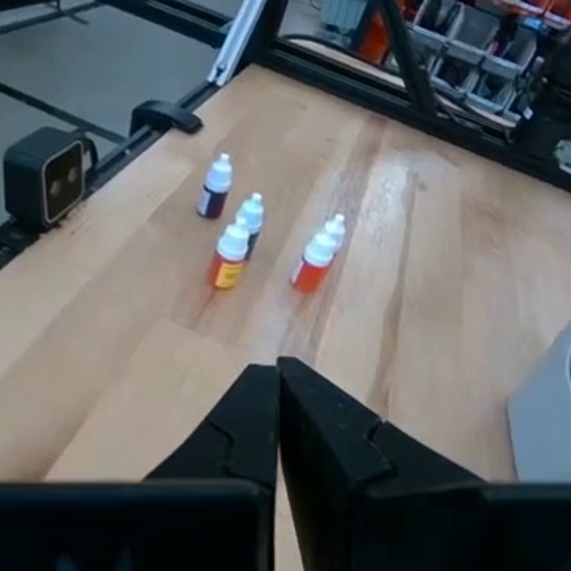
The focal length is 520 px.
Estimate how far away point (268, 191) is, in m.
0.431
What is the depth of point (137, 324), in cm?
28.9
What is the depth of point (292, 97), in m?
0.593
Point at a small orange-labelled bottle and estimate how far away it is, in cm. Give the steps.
Pixel: (321, 251)
Edges: (301, 290), (329, 235)
Span in the image = √((329 − 301)² + (290 − 235)²) = 62 px
True span ≈ 4.1 cm
Distance = focal length × true span ÷ span in the image = 520 × 4.1 ÷ 62 = 34.4 cm
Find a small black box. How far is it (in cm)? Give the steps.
Pixel: (45, 175)
Edges: (44, 127), (44, 230)
Span in the image = 230 − 127 = 103 px
True span ≈ 6.1 cm
Distance = focal length × true span ÷ span in the image = 520 × 6.1 ÷ 103 = 30.8 cm
